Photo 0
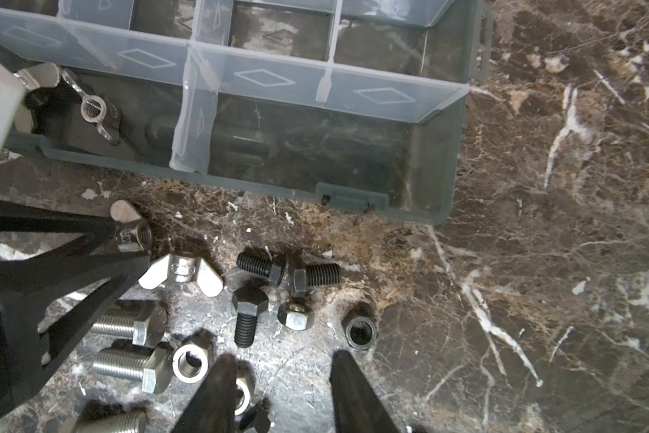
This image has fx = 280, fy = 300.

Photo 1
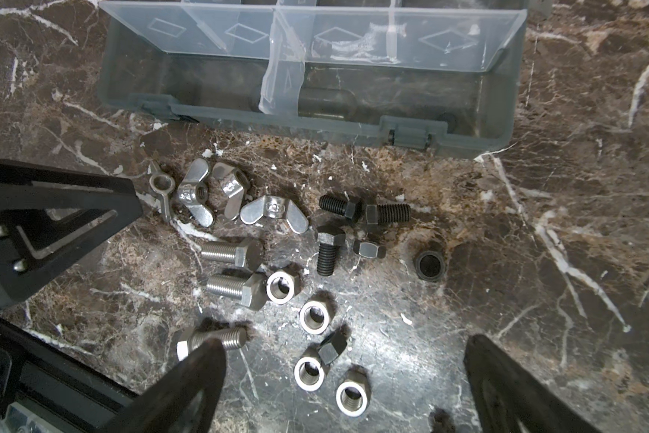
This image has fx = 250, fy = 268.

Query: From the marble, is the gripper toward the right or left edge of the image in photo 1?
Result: left
